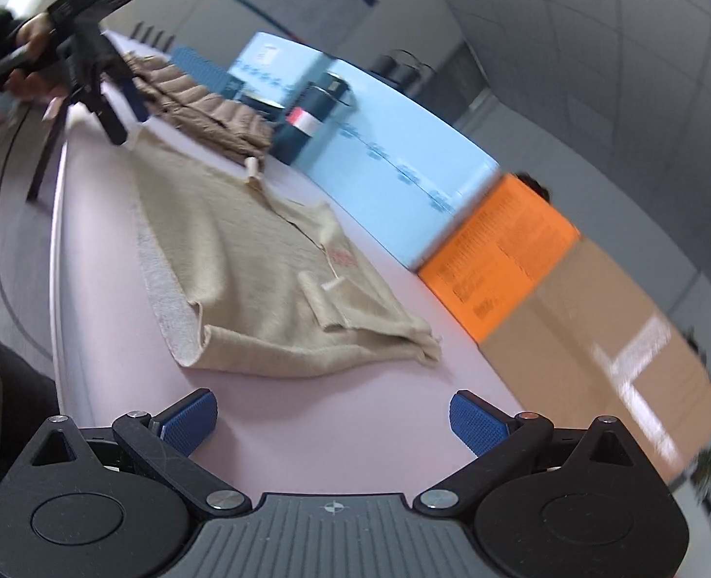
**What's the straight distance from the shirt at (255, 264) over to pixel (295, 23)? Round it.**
About 2.8 m apart.

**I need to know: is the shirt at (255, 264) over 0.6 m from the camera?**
No

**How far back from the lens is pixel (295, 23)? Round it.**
Close to 2.2 m.

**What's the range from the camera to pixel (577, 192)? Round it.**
Depth: 3.5 m.

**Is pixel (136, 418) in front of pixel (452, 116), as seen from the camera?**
Yes

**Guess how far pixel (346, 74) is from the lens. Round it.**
Close to 0.8 m.

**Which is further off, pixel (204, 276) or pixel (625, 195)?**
Looks like pixel (625, 195).

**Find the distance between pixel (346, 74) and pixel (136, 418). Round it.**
Approximately 0.9 m.

